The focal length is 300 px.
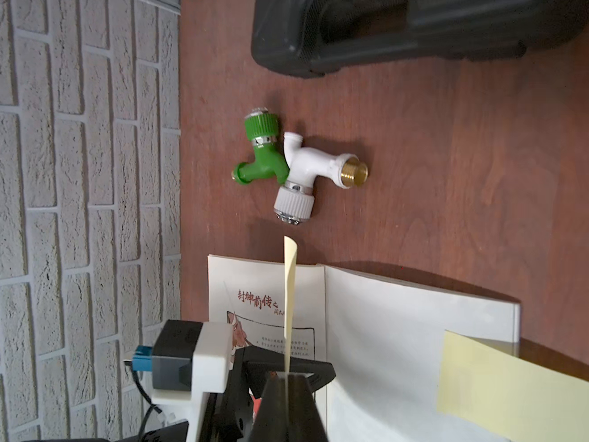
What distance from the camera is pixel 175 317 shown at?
0.734 metres

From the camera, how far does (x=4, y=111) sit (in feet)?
1.638

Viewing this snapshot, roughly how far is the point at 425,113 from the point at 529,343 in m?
0.156

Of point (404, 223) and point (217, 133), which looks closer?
point (404, 223)

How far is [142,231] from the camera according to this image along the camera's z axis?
0.662m

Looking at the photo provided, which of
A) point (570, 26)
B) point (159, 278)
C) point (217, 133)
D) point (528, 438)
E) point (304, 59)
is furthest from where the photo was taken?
point (159, 278)

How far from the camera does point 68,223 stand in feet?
1.877

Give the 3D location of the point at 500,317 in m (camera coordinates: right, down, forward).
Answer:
(0.130, 0.057, 0.192)

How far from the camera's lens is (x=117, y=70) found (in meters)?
0.601

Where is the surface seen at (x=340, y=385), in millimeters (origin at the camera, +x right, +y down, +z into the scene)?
(45, 152, 295)

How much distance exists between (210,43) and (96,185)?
13.67 inches

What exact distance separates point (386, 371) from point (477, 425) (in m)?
0.070

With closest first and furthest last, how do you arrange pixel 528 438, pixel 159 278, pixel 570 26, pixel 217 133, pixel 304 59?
pixel 570 26, pixel 528 438, pixel 304 59, pixel 217 133, pixel 159 278

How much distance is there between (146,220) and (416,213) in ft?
1.987

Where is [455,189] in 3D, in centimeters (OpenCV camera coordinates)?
(11.2, -2.0, 21.1)

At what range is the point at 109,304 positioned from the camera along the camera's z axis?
2.075 feet

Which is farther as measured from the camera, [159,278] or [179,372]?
[159,278]

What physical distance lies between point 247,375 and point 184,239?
0.375m

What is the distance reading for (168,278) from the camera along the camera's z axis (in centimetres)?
71.0

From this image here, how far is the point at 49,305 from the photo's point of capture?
1.852 ft

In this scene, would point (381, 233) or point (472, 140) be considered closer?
point (472, 140)

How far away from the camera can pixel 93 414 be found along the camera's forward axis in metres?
0.633

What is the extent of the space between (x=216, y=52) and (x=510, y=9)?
43.7 centimetres
